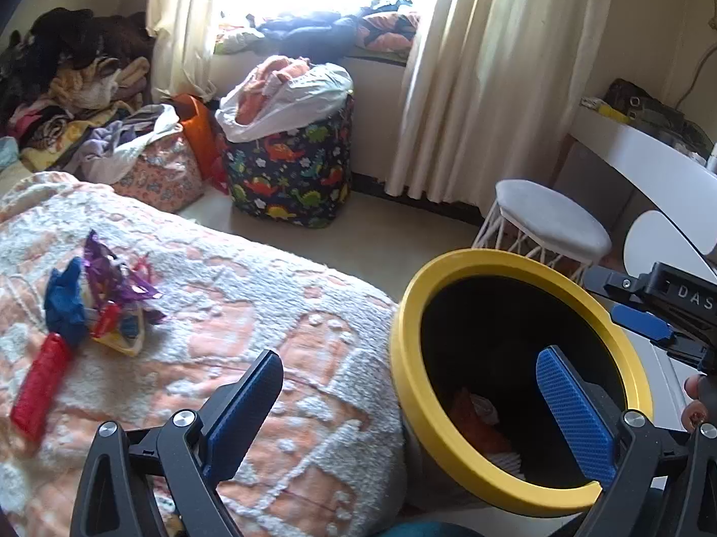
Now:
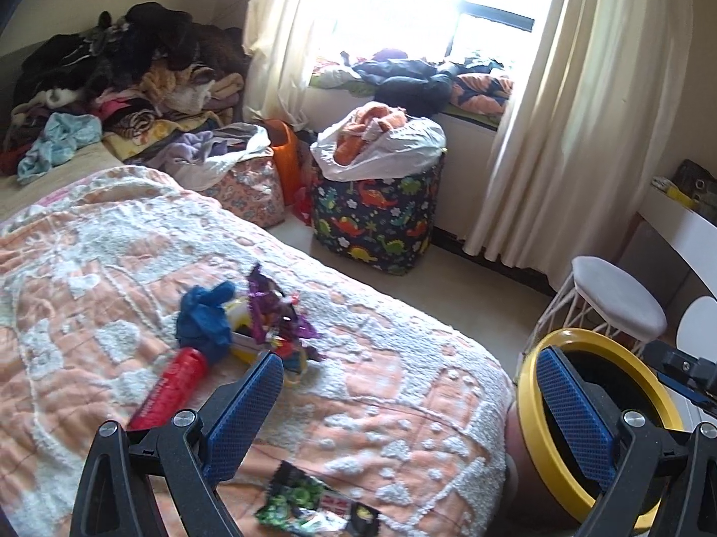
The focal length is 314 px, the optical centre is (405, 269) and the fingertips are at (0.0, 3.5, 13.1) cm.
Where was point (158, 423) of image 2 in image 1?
[27, 410]
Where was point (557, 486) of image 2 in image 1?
[435, 447]
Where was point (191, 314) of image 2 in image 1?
[50, 298]
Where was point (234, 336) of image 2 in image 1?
[87, 312]
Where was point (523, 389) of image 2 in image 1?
[394, 328]
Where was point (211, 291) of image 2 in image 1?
[64, 271]
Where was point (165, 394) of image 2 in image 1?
[31, 381]
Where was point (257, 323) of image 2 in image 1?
[94, 293]
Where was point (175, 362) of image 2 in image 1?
[42, 349]
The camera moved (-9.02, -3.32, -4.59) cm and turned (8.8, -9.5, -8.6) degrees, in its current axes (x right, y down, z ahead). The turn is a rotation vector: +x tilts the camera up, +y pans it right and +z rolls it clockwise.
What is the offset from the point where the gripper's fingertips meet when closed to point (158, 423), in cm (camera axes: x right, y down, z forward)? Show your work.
Same point in image 1: (27, 410)
Lens distortion: too large to triangulate
Estimated depth: about 14.0 cm
Right of the camera: about -16.5 cm
Down from the camera: about 10.3 cm
Offset = (right, down, depth) - fingertips = (-16.5, 10.3, 14.0) - (0.0, 3.5, 13.1) = (-16.5, 6.8, 0.9) cm
Between the fingers? no
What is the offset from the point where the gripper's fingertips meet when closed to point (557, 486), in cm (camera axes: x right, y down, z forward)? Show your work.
Same point in image 1: (435, 447)
Lens distortion: too large to triangulate
Estimated depth: about 17.9 cm
Right of the camera: about 11.8 cm
Down from the camera: about 16.9 cm
Offset = (right, down, depth) - fingertips = (11.8, 16.9, 17.9) - (0.0, 3.5, 13.1) = (11.8, 13.4, 4.8) cm
Between the fingers? no
